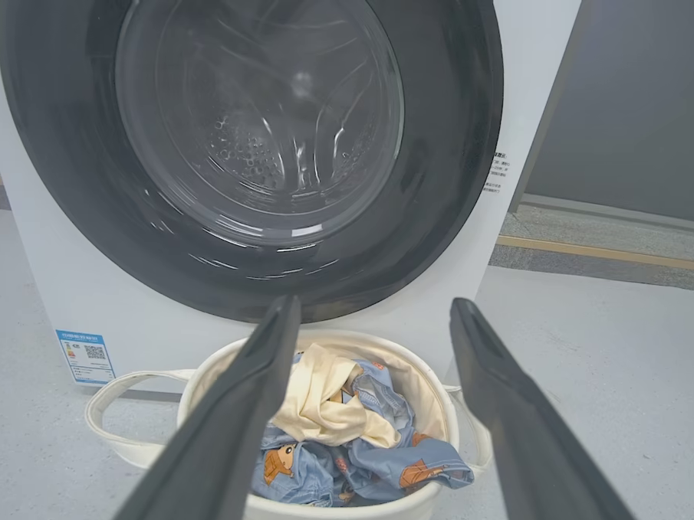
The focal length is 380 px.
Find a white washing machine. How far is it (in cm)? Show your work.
Pixel: (261, 150)
Opposite edges: (8, 192), (512, 192)
Apparent size = 512 - 8 = 504 px
Real size ≈ 59.5 cm
Distance from the camera = focal length · real size / apparent size = 380 · 59.5 / 504 = 44.9 cm
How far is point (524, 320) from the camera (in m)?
1.015
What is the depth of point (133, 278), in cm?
48.5
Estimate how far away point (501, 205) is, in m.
0.462
